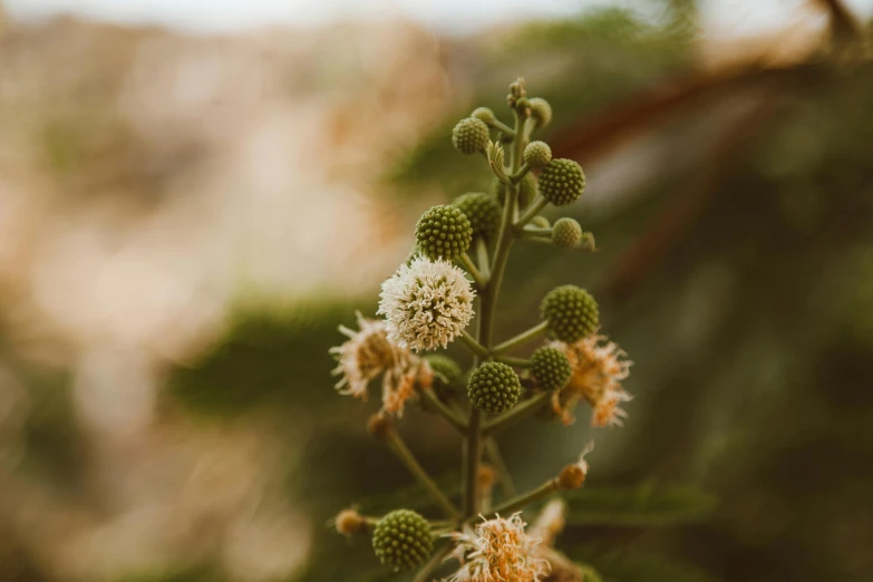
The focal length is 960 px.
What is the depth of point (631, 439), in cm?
28.6
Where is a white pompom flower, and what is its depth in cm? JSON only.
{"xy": [426, 303], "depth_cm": 14.2}
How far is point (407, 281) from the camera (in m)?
0.145
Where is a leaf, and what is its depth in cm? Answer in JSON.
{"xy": [638, 506], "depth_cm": 19.1}
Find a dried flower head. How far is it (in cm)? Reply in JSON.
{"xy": [377, 362], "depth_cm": 16.6}
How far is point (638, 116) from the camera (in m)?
0.283
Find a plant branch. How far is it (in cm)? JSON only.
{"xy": [419, 472], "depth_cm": 16.3}
